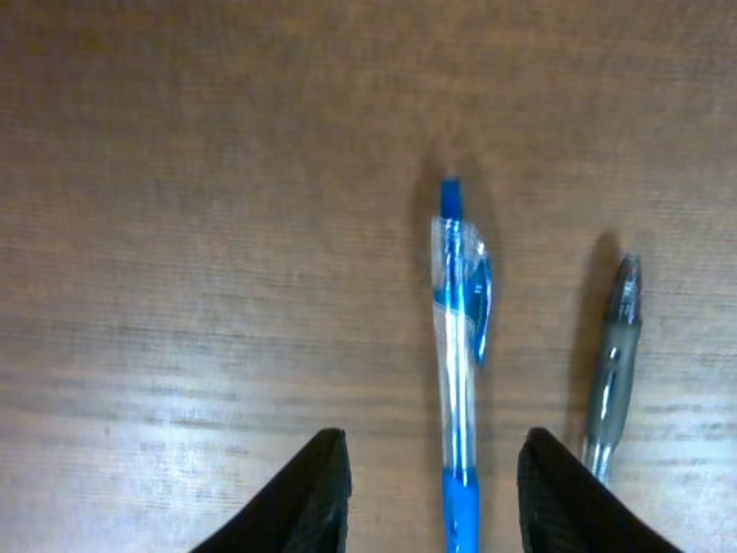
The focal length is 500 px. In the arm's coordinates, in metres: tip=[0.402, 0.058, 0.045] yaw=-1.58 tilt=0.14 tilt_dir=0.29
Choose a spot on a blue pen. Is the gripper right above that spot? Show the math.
Blue pen: pixel (461, 260)
Going straight down, the gripper lands at: (449, 341)
Error right in the image ≈ 0.003 m
Error up in the image ≈ 0.024 m
Image right, in the arm's axes = (cos(yaw), sin(yaw)) = (cos(-1.58), sin(-1.58)) = (-0.009, -1.000)
Image up, in the arm's axes = (-sin(yaw), cos(yaw)) = (1.000, -0.009)
Move = error right · image right + error up · image up = 0.003 · (-0.009, -1.000) + 0.024 · (1.000, -0.009) = (0.024, -0.003) m
New position = tip + move = (0.402, 0.058) + (0.024, -0.003) = (0.426, 0.055) m
Length of the move = √(0.024² + (-0.003)²) = 0.024 m
Lined up (within 0.02 m)? 0.024 ≥ 0.02, so no
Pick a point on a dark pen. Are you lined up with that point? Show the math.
Dark pen: pixel (621, 321)
Going straight down, the gripper lands at: (449, 341)
Error right in the image ≈ 0.048 m
Error up in the image ≈ 0.005 m
Image right, in the arm's axes = (cos(yaw), sin(yaw)) = (cos(-1.58), sin(-1.58)) = (-0.009, -1.000)
Image up, in the arm's axes = (-sin(yaw), cos(yaw)) = (1.000, -0.009)
Move = error right · image right + error up · image up = 0.048 · (-0.009, -1.000) + 0.005 · (1.000, -0.009) = (0.005, -0.048) m
New position = tip + move = (0.402, 0.058) + (0.005, -0.048) = (0.407, 0.010) m
Length of the move = √(0.005² + (-0.048)²) = 0.048 m
Lined up (within 0.02 m)? 0.048 ≥ 0.02, so no
